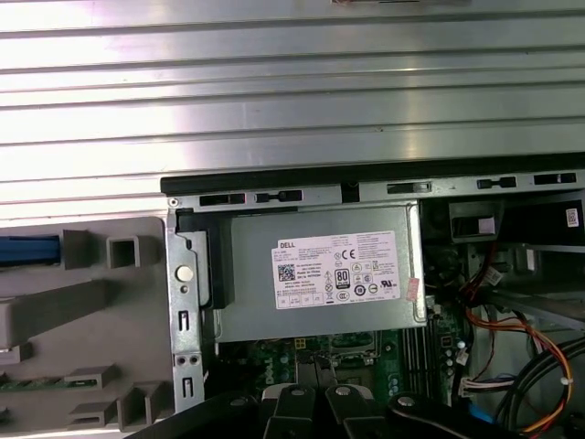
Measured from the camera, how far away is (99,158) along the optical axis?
1.242 feet

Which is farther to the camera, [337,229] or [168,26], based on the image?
[168,26]

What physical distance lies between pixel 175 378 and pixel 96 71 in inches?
13.29

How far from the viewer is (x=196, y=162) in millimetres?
381

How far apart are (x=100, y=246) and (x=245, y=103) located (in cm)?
21.2

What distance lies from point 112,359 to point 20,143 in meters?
0.25

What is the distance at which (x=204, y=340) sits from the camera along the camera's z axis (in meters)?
0.21

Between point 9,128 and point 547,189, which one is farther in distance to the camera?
point 9,128

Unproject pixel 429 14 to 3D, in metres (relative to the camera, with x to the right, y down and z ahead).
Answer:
(0.149, -0.229, 0.392)

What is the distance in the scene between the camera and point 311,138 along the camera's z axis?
385 mm

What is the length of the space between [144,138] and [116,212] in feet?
0.27

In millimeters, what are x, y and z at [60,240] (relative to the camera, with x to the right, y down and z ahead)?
(-215, 15, 331)

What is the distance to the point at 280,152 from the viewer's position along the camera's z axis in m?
0.38

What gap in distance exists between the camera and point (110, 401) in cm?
36.1

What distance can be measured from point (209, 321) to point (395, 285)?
0.12 meters

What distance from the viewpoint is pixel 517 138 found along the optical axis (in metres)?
0.39

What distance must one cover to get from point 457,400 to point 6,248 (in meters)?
0.41

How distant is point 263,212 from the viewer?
0.22 metres

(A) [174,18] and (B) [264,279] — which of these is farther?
(A) [174,18]

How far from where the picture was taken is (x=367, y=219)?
0.22 m

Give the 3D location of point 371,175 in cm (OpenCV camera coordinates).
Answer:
(4.7, -2.9, 21.5)
